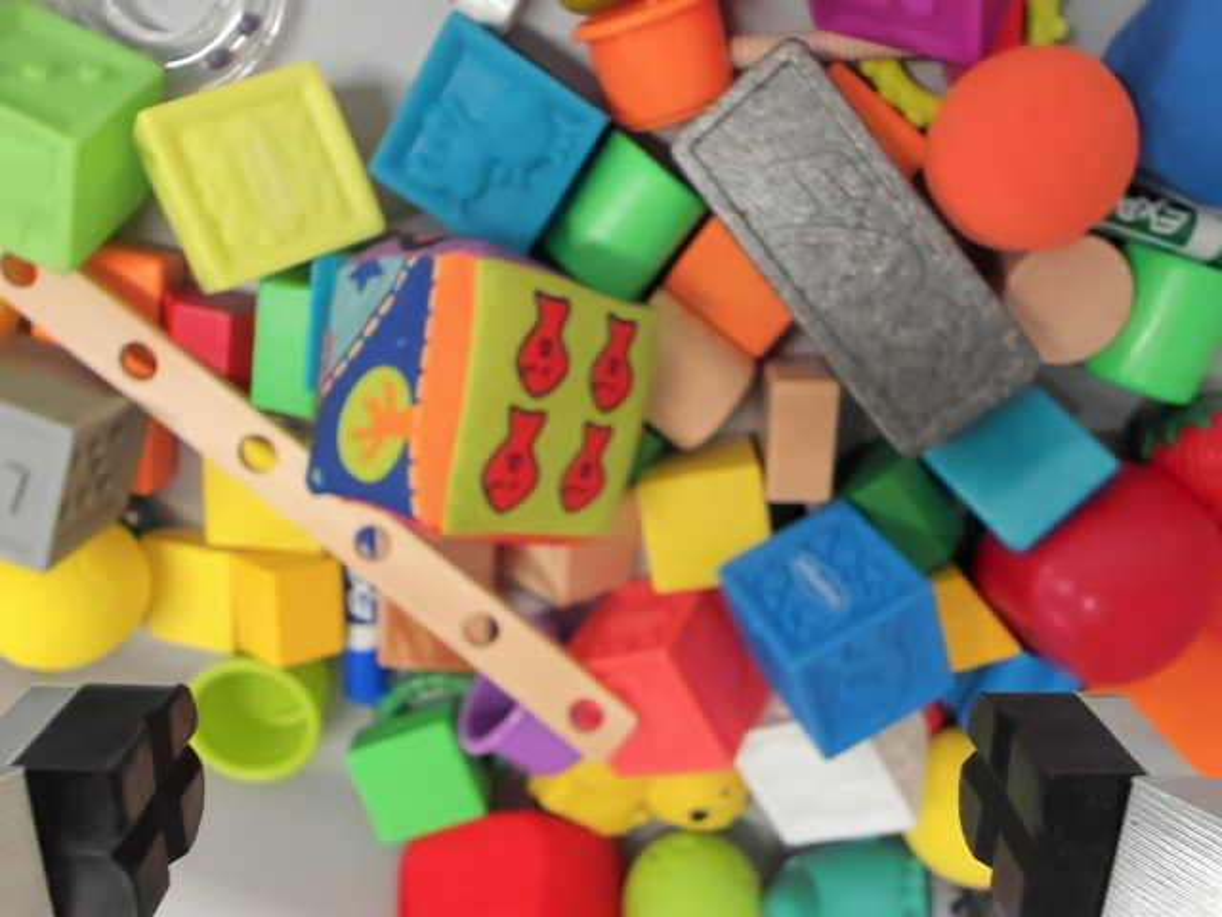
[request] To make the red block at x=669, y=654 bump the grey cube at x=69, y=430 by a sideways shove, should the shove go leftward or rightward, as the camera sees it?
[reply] leftward
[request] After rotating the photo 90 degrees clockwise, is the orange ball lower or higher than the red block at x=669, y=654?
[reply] lower
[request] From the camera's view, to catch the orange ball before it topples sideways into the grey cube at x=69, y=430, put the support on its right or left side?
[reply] left
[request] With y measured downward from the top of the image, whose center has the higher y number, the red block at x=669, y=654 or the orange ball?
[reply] the red block
